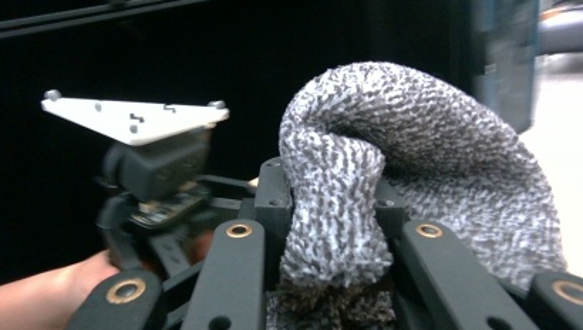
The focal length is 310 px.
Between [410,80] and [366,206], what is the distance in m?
0.042

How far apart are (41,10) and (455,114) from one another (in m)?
1.107

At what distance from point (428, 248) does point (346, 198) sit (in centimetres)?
2.1

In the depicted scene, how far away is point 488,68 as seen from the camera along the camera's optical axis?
129.5cm

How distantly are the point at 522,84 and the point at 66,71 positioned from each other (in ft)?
6.479

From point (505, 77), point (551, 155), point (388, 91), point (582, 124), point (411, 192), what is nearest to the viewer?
point (388, 91)

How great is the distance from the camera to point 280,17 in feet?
3.694

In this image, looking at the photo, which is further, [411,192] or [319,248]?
[411,192]

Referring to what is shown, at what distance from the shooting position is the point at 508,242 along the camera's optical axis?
3.85 inches

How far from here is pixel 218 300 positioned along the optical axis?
53mm

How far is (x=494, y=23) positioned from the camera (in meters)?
1.376

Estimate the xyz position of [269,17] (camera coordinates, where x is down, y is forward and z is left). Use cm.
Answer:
(-53.2, 110.9, 8.0)

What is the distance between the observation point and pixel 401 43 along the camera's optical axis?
1.286 meters

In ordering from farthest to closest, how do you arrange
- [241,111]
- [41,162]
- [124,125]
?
[241,111] → [41,162] → [124,125]

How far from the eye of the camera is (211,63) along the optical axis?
104.4 cm

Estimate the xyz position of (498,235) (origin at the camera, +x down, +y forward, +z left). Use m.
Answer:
(0.023, 0.099, -0.067)

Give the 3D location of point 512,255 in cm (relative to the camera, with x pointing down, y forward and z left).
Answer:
(2.8, 9.6, -6.9)

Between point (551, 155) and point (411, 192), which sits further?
point (551, 155)

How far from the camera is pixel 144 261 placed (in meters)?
0.173

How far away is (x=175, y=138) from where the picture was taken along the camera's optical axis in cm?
18.6

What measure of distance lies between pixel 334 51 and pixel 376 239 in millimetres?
1263

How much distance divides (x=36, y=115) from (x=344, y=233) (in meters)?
1.084
